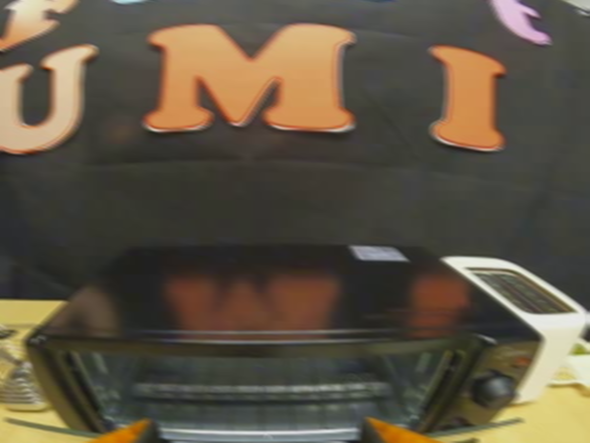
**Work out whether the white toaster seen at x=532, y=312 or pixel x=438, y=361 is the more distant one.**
The white toaster seen at x=532, y=312.

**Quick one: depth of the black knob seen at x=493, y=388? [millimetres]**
216 mm.

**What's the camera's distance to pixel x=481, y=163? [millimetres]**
660 mm.

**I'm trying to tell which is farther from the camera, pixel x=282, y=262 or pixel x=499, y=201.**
Pixel x=499, y=201.

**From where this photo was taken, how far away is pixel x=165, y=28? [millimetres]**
568 mm.

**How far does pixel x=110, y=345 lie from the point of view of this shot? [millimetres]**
205 mm.

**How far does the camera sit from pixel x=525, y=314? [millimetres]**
328 mm.

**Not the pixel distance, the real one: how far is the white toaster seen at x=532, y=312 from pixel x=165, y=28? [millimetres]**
724 mm.

